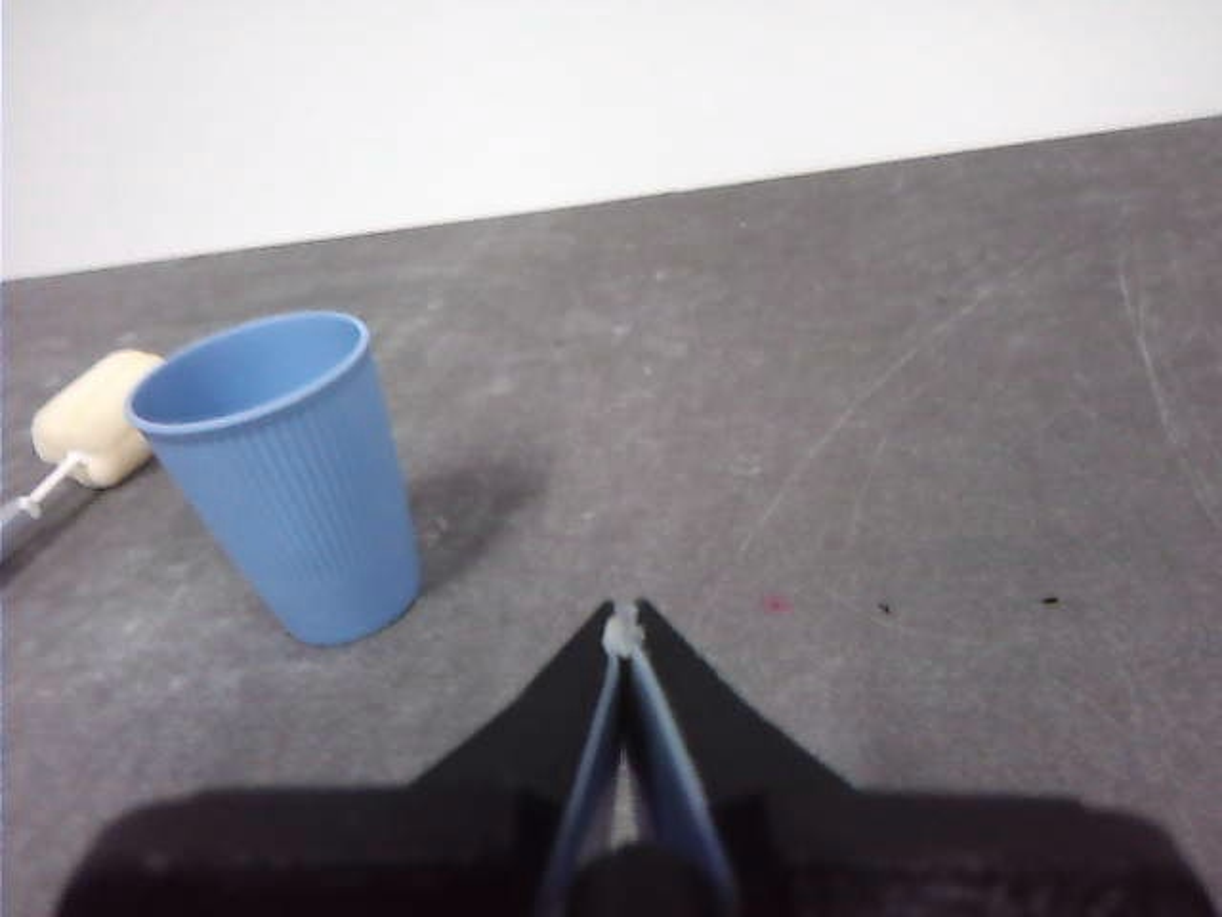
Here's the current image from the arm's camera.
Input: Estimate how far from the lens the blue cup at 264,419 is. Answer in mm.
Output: 260 mm.
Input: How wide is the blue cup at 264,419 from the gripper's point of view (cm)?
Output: 6.8 cm.
